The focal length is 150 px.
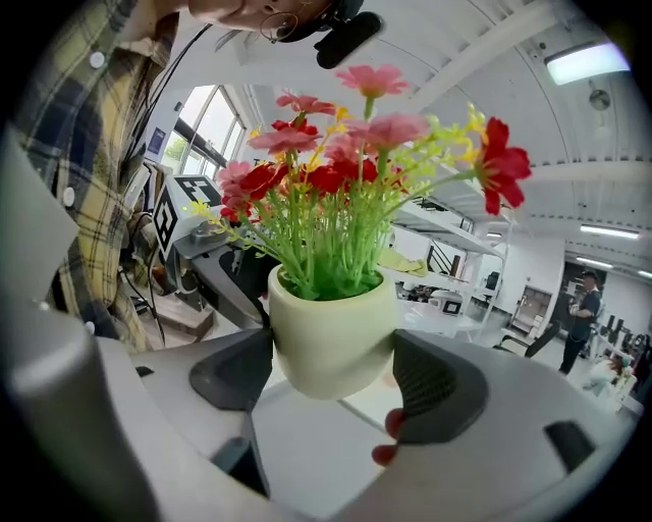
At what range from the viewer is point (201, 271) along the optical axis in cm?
11.5

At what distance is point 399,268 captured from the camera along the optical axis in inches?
39.86

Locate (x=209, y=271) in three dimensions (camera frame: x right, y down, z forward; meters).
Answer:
(-0.108, 0.013, 0.119)

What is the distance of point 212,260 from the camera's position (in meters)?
0.13

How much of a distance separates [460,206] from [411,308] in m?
1.33

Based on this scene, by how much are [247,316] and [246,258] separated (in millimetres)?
81

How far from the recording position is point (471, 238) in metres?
1.01

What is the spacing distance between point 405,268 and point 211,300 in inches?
42.68

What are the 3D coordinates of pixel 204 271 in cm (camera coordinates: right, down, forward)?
(-11.1, 1.3, 11.7)

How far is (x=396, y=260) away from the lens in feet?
3.57

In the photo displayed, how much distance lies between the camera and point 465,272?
1.74 m

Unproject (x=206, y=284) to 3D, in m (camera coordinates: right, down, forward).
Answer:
(-0.109, 0.025, 0.116)

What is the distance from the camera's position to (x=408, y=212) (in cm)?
91.5

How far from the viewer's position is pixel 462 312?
1605 mm

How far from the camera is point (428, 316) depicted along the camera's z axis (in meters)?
1.35
